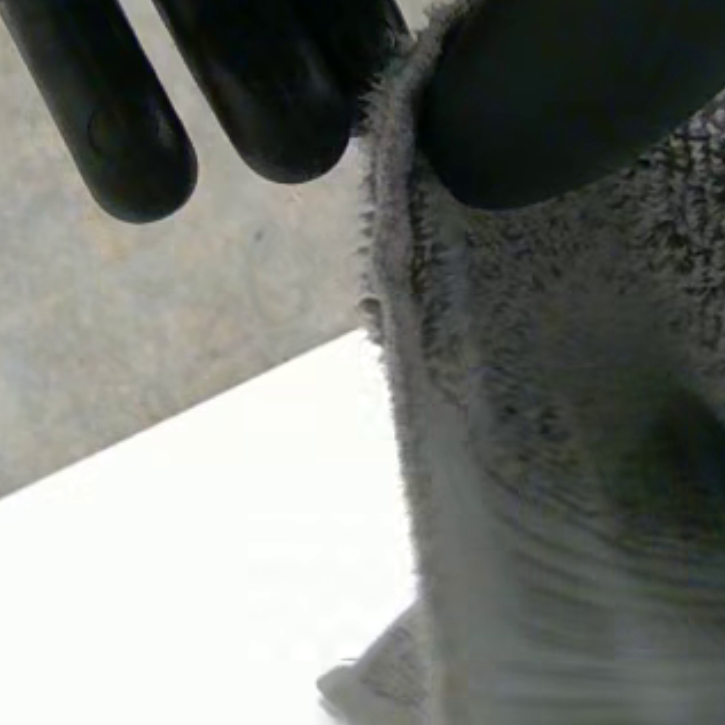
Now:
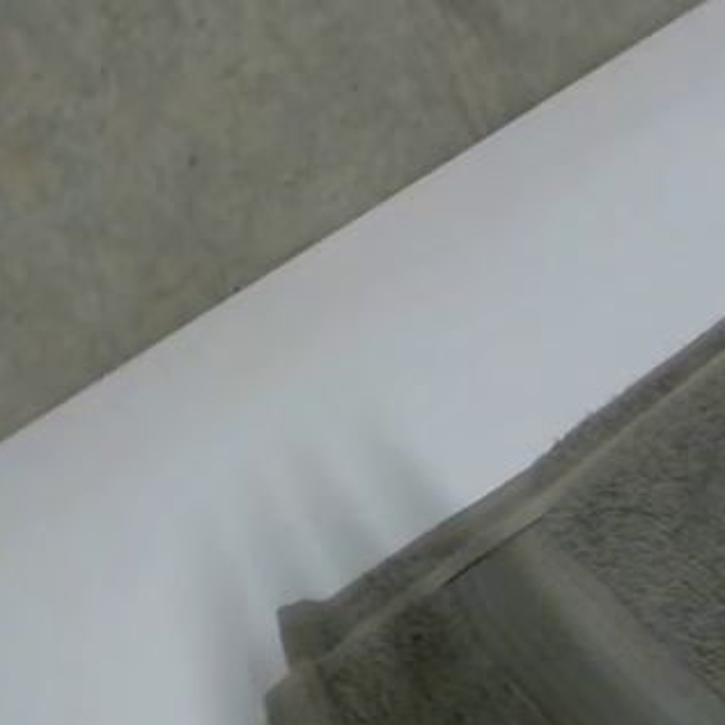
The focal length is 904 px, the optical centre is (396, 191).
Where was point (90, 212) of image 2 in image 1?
[159, 271]
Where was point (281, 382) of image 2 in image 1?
[310, 461]
